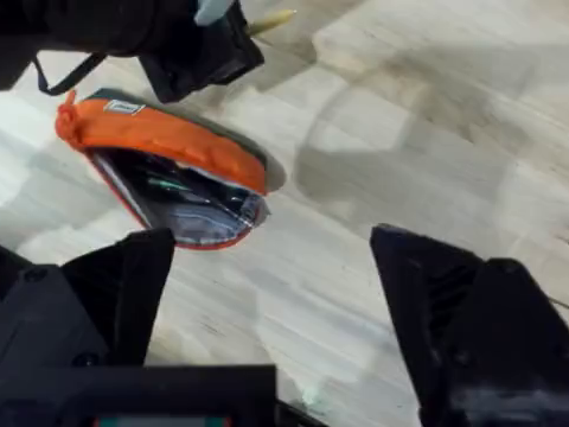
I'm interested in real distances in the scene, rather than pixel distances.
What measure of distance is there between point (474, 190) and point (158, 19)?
13.47 inches

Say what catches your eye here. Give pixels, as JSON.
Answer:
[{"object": "unzipped orange fabric bag", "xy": [170, 166]}]

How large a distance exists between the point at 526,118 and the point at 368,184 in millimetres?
158

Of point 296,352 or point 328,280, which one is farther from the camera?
point 296,352

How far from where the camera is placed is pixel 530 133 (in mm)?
417

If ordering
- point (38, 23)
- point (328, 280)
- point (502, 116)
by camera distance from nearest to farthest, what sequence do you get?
1. point (38, 23)
2. point (502, 116)
3. point (328, 280)

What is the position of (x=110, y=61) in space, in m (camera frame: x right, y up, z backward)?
(-0.190, 0.167, -0.466)

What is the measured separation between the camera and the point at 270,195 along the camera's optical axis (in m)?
0.479

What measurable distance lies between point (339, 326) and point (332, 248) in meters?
0.097

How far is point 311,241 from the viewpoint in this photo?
48.5 cm

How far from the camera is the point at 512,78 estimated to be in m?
0.407

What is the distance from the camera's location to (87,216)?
0.526 m

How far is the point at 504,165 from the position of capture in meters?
0.429

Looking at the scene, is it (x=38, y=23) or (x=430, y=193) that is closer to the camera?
(x=38, y=23)

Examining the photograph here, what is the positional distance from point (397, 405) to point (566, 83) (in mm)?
388

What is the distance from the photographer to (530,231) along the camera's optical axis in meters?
0.442

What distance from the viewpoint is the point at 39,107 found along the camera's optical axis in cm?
49.6

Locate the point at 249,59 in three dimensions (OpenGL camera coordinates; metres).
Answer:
(-0.022, 0.096, -0.269)
